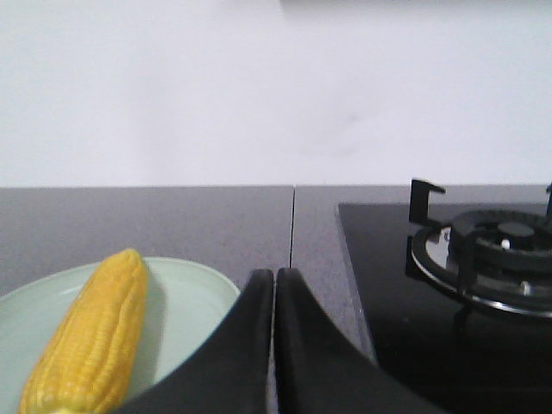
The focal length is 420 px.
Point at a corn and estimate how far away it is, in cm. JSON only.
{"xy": [81, 373], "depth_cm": 22.6}
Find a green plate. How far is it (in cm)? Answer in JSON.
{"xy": [191, 297], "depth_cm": 34.4}
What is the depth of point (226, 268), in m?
0.398
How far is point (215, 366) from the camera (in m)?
0.070
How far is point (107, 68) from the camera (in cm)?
62.2
